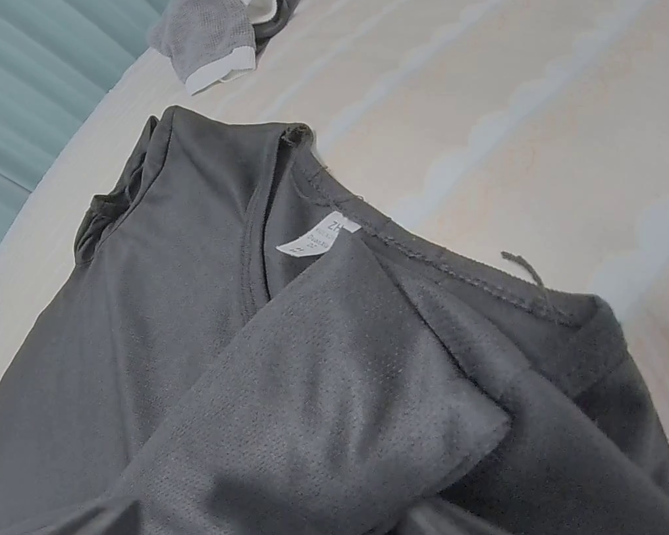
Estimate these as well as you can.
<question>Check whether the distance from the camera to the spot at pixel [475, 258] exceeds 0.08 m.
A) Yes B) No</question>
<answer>A)</answer>
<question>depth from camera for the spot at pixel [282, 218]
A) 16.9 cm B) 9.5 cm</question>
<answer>A)</answer>
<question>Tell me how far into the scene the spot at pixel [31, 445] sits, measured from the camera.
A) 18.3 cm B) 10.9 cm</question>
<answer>A)</answer>
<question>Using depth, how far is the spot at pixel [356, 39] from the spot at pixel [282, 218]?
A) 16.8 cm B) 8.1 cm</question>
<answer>A)</answer>
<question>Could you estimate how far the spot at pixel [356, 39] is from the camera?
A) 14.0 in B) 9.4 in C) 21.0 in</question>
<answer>B)</answer>
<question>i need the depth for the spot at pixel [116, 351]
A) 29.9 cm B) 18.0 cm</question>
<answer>B)</answer>
